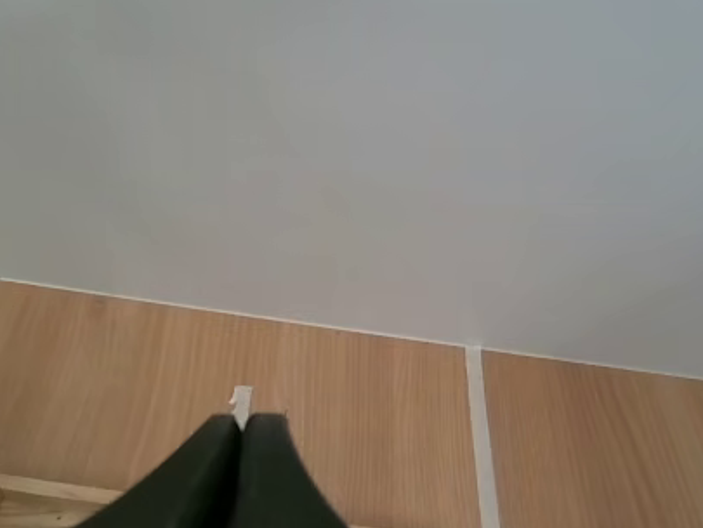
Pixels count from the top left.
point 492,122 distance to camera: 34.2 centimeters.
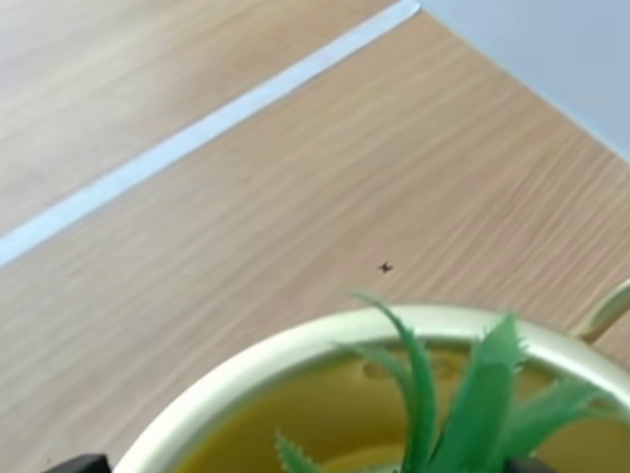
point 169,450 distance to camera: 16.3 centimeters.
